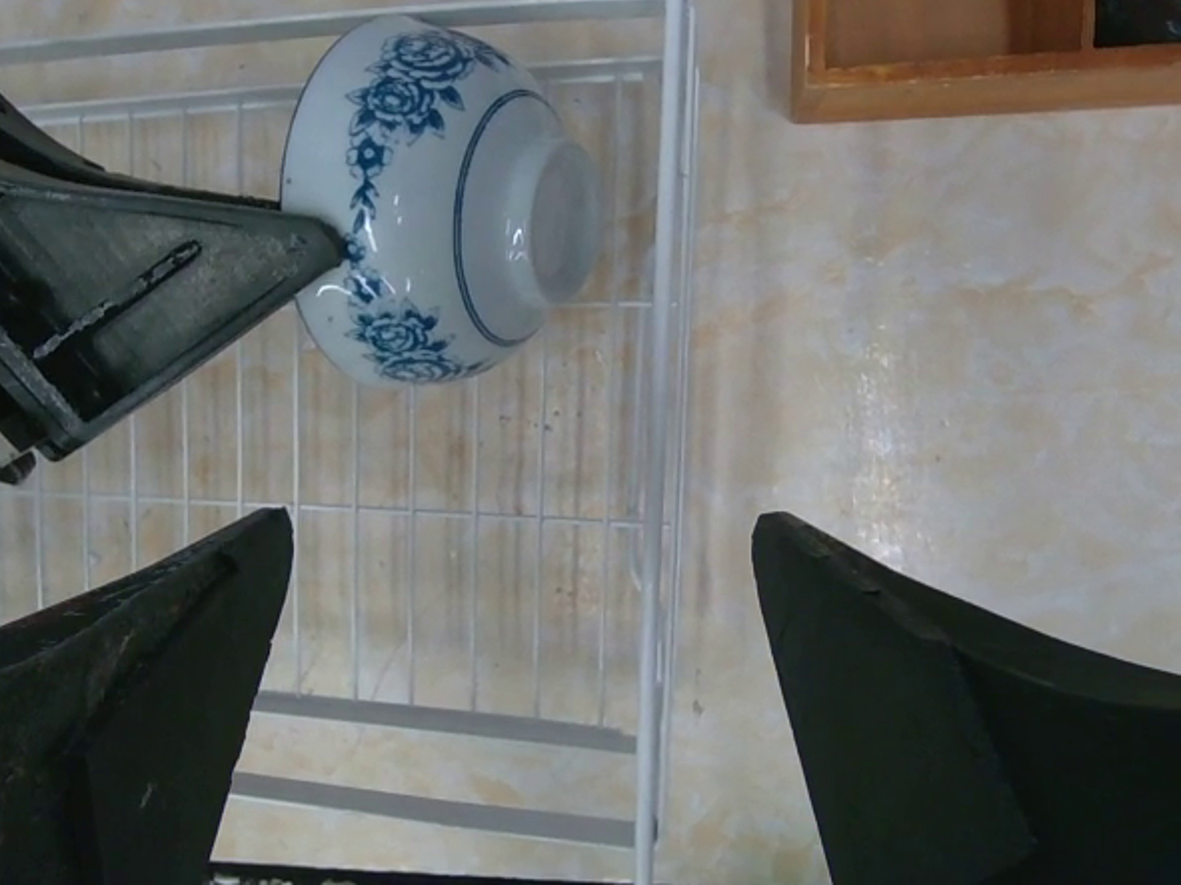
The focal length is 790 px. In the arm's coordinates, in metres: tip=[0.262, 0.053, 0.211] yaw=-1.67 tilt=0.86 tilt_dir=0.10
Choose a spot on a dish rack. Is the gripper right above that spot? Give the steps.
Dish rack: pixel (490, 520)
Going straight down, the gripper lands at: (628, 441)
Gap right in the picture ≈ -0.064 m
Gap up in the picture ≈ -0.038 m
Picture right, in the arm's axes = (cos(yaw), sin(yaw)) = (cos(-1.67), sin(-1.67)) = (-0.099, -0.995)
Picture up, in the arm's axes = (-sin(yaw), cos(yaw)) = (0.995, -0.099)
Move = gap right * picture right + gap up * picture up = -0.064 * (-0.099, -0.995) + (-0.038) * (0.995, -0.099) = (-0.031, 0.067) m
Goal = tip + move = (0.262, 0.053) + (-0.031, 0.067) = (0.231, 0.120) m
Length of the move = sqrt((-0.031)^2 + 0.067^2) = 0.074 m
Lined up (within 0.02 m)? 0.074 >= 0.02, so no
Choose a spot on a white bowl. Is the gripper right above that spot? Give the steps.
White bowl: pixel (428, 146)
Going straight down, the gripper lands at: (628, 441)
Gap right in the picture ≈ -0.034 m
Gap up in the picture ≈ 0.084 m
Picture right, in the arm's axes = (cos(yaw), sin(yaw)) = (cos(-1.67), sin(-1.67)) = (-0.099, -0.995)
Picture up, in the arm's axes = (-sin(yaw), cos(yaw)) = (0.995, -0.099)
Move = gap right * picture right + gap up * picture up = -0.034 * (-0.099, -0.995) + 0.084 * (0.995, -0.099) = (0.087, 0.026) m
Goal = tip + move = (0.262, 0.053) + (0.087, 0.026) = (0.349, 0.079) m
Length of the move = sqrt(0.087^2 + 0.026^2) = 0.091 m
Lined up (within 0.02 m)? 0.091 >= 0.02, so no
